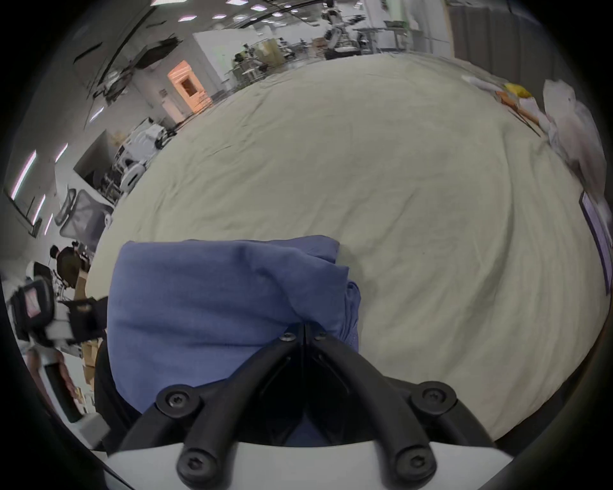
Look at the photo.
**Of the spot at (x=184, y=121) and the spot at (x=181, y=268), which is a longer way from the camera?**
The spot at (x=184, y=121).

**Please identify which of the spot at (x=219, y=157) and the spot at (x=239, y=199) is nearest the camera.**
The spot at (x=239, y=199).

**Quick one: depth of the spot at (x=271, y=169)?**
7.5 in.

